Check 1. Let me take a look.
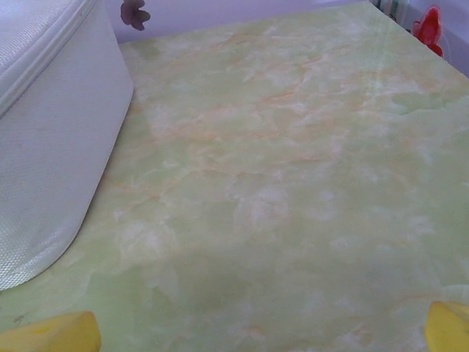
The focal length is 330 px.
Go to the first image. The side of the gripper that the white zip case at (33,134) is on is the left.
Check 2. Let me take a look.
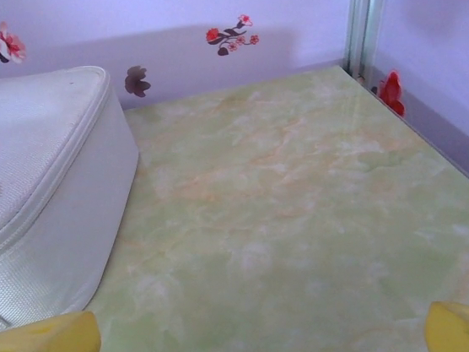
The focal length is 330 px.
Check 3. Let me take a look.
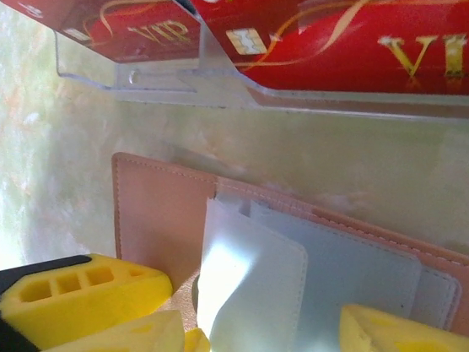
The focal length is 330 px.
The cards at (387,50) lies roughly 0.08 metres from the fingertips.
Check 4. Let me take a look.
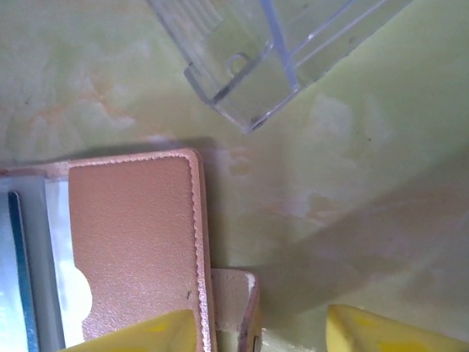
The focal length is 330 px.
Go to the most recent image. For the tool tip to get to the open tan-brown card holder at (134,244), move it 0.04 metres to the left, 0.01 metres up and 0.03 metres forward.
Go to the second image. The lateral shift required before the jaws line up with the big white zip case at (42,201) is 0.12 metres to the left.
